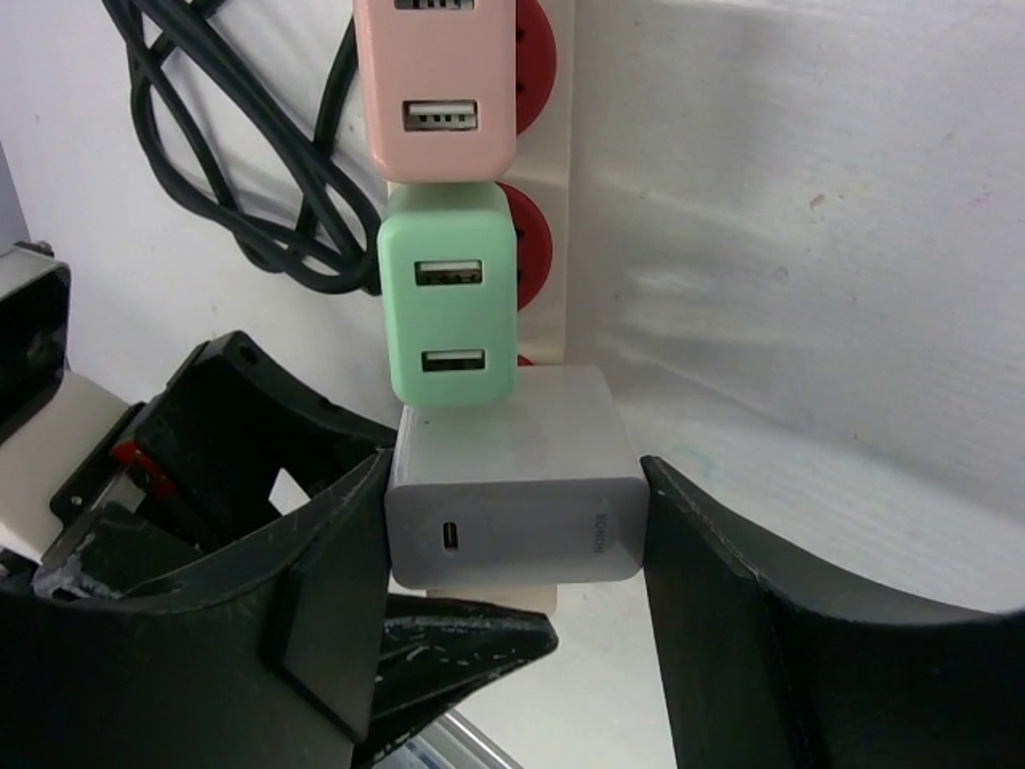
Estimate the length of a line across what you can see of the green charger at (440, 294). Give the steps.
Real span ≈ 2.5 cm
Opposite edges: (383, 294), (516, 294)
Span in pixels = 516 - 383 = 133 px
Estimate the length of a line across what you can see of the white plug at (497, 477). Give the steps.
Real span ≈ 4.9 cm
Opposite edges: (391, 482), (641, 471)
Span in pixels = √((641 - 391)² + (482 - 471)²) = 250 px
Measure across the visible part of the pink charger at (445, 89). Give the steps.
Real span ≈ 2.6 cm
Opposite edges: (363, 91), (514, 89)
Span in pixels = √((514 - 363)² + (91 - 89)²) = 151 px
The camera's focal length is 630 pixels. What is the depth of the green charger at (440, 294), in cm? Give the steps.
Distance from the camera = focal length · real span / span in pixels = 630 · 2.5 / 133 = 11.8 cm
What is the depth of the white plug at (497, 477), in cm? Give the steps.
Distance from the camera = focal length · real span / span in pixels = 630 · 4.9 / 250 = 12.3 cm
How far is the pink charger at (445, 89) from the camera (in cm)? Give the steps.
Distance from the camera = focal length · real span / span in pixels = 630 · 2.6 / 151 = 10.8 cm
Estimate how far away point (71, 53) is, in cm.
33.3
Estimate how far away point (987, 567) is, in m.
0.152
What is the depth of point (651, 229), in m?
0.172
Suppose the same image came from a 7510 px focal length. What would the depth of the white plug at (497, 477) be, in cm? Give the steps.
Distance from the camera = focal length · real span / span in pixels = 7510 · 4.9 / 250 = 147.2 cm
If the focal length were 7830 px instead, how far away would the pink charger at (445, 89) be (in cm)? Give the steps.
Distance from the camera = focal length · real span / span in pixels = 7830 · 2.6 / 151 = 134.8 cm
